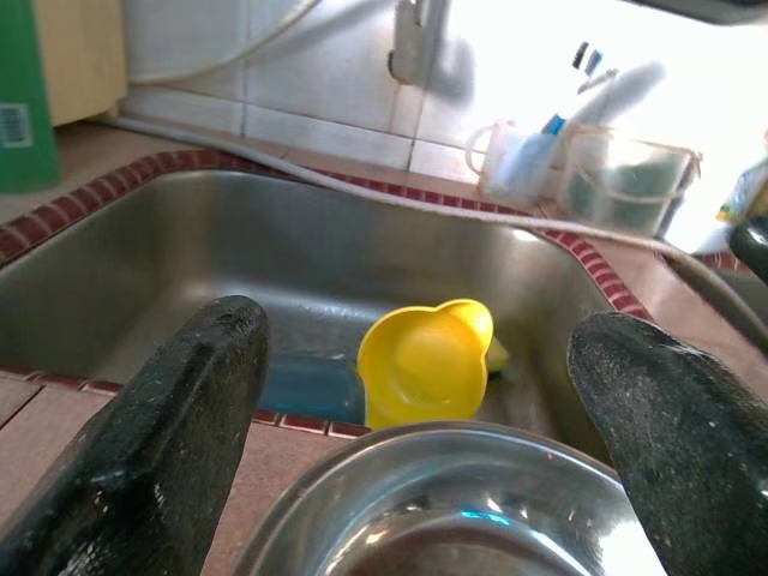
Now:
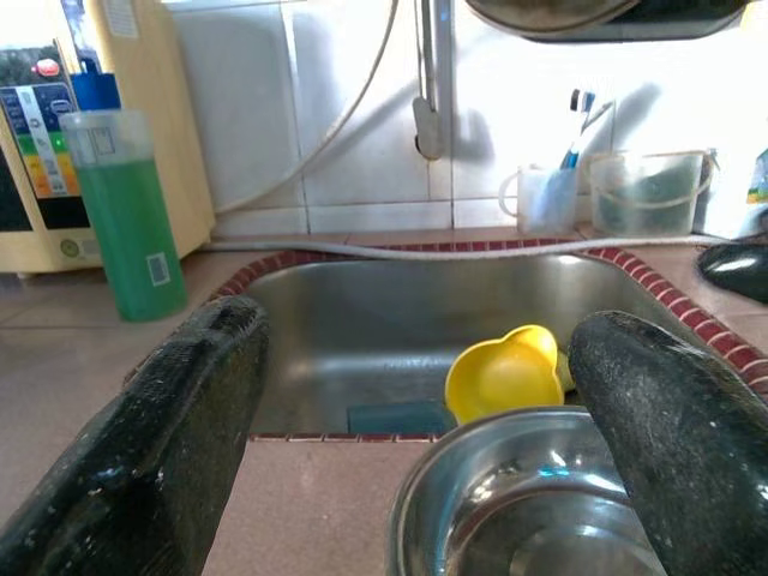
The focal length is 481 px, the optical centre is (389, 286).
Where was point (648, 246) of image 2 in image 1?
[609, 241]
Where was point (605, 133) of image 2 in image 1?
[596, 106]
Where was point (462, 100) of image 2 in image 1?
[454, 22]
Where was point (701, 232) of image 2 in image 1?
[662, 238]
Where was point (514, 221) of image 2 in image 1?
[475, 179]
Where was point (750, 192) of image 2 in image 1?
[722, 209]
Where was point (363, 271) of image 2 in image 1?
[294, 195]
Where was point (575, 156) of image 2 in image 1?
[561, 122]
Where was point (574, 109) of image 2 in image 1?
[576, 66]
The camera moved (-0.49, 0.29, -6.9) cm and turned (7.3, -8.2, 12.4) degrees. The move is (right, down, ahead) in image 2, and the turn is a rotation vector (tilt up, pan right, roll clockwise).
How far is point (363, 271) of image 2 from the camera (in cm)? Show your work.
Match in image 1: (294, 195)
Lens distortion: small
With the camera's turn undone = (294, 195) rotated by (-7.3, 8.2, -12.4) degrees = (354, 272)
Disparity in x = 354 − 363 = -9 px, too small to triangulate
Depth ≈ 56.3 cm
